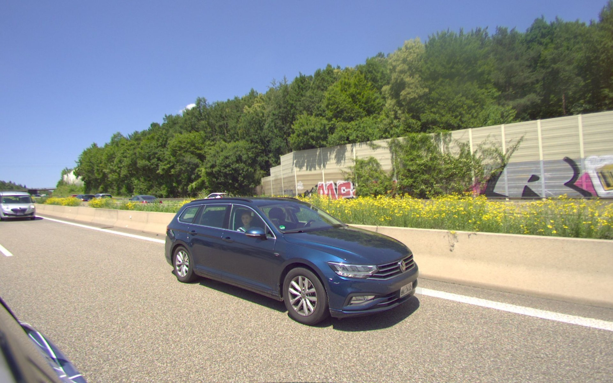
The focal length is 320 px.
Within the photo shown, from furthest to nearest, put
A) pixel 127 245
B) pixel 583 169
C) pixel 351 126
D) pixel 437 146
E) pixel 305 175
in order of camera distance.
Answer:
pixel 305 175 → pixel 351 126 → pixel 437 146 → pixel 583 169 → pixel 127 245

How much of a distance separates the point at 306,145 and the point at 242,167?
1428 cm

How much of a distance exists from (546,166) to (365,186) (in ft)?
43.3

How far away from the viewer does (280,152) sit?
65.3 m

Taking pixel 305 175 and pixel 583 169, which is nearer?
pixel 583 169

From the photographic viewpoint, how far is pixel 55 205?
27521 mm

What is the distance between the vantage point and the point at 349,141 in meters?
29.7

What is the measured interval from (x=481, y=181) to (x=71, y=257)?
934 inches

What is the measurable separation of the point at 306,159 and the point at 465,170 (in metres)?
15.9

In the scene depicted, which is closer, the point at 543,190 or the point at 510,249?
the point at 510,249

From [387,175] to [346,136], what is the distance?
19.6 ft

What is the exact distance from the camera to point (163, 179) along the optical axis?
6526 cm

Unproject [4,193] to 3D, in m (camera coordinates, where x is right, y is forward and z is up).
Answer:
(-20.65, 22.12, -0.22)

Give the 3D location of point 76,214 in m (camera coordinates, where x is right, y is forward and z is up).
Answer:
(-14.28, 20.19, -1.51)

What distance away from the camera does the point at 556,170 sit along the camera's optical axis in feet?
65.5

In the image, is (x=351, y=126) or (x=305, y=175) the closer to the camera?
(x=351, y=126)

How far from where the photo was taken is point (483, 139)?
2252 centimetres

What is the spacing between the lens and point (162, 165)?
188 feet

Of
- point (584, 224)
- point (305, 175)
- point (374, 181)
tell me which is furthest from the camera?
point (305, 175)

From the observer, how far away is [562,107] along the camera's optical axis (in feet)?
120

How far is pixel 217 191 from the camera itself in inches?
2165

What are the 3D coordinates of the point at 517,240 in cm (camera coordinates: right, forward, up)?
(320, 473, -72)

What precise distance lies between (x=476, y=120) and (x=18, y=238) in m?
27.0
